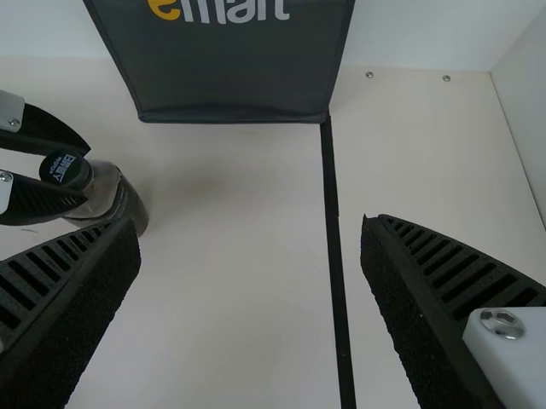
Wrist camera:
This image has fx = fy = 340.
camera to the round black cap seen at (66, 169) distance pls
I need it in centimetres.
30.1 cm

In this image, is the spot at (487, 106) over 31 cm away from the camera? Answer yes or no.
yes

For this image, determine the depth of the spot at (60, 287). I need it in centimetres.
7.7 cm

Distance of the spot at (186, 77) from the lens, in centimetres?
44.6 cm

